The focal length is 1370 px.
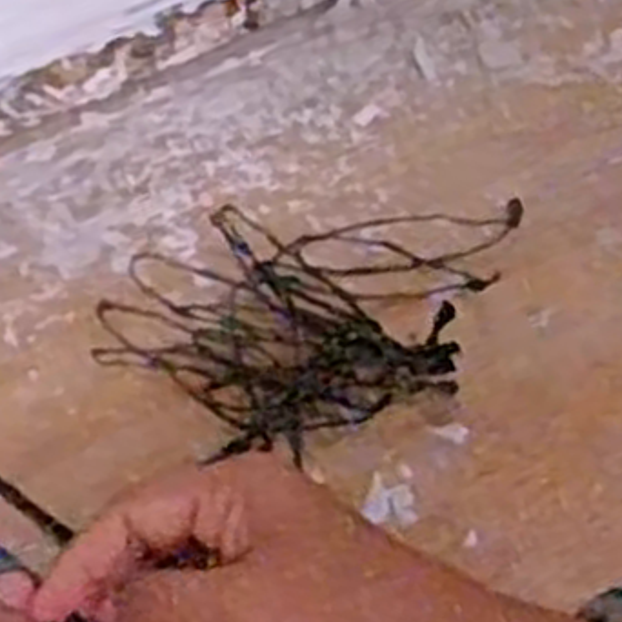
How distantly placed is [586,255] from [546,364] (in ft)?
0.208

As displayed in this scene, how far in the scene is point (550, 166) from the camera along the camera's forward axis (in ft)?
2.088

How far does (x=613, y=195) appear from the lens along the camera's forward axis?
2.039 ft

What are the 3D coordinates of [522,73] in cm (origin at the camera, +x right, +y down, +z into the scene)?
(10.6, -11.9, 68.1)

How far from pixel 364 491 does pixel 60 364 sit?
5.71 inches

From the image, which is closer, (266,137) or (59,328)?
(59,328)

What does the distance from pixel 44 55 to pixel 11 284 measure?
112 mm

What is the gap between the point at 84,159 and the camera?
2.206ft

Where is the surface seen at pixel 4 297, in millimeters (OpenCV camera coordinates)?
(-137, -6, 616)

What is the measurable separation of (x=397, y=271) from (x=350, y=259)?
0.074ft

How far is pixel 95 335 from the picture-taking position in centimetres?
59.4

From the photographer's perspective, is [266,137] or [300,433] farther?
[266,137]

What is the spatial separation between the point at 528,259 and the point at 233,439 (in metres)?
0.156

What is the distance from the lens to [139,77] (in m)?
0.691

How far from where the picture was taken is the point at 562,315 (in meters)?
0.584

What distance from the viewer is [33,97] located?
26.67 inches

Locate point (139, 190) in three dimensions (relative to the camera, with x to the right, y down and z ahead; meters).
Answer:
(-0.082, -0.058, 0.654)

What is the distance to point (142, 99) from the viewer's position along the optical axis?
0.691 meters

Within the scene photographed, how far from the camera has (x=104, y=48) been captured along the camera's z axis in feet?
2.158

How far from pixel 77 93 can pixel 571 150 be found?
246 millimetres
